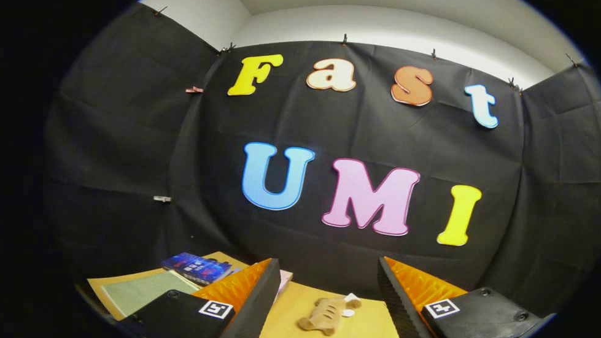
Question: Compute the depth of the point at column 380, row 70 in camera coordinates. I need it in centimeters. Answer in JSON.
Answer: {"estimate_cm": 81.3}

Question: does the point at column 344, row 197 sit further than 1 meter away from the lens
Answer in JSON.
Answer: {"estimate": false}

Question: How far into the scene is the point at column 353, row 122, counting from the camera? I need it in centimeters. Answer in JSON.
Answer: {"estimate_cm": 81.4}

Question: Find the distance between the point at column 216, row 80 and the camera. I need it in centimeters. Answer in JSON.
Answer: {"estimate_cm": 112.3}

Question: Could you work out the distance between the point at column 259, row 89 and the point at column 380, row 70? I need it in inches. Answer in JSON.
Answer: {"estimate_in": 24.6}

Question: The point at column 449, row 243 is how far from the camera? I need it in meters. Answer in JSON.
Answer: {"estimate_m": 0.625}

